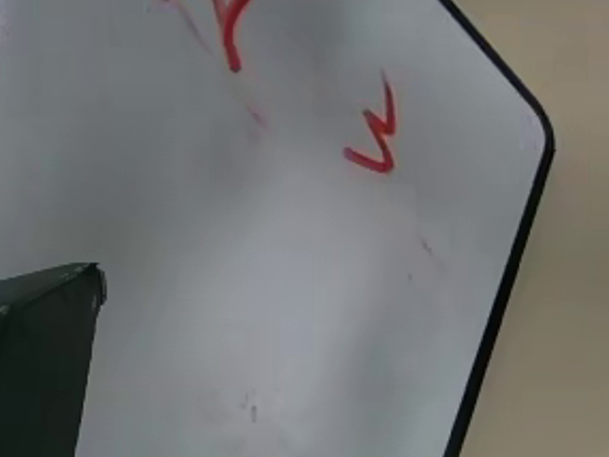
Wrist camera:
Q1. Please report the distance between the lens and point (35, 417). (Unit: millimetres) Leave out the unit.
A1. 81

Q2. Please report the distance between the lens and point (186, 176). (Unit: millimetres) Leave out the unit.
A2. 181

Q3. Please report the distance between the lens and point (54, 415). (Unit: millimetres) Leave out the unit.
A3. 86

Q4. Please report the distance between the lens and point (430, 368). (Unit: millimetres) Leave out the unit.
A4. 203

Q5. Please report the distance between the lens and point (125, 165). (Unit: millimetres) Leave out the unit.
A5. 172

Q6. Please report the distance between the lens and point (182, 391). (Unit: millimetres) Leave out the unit.
A6. 165

Q7. Please report the distance between the lens and point (298, 73). (Unit: millimetres) Leave out the unit.
A7. 209

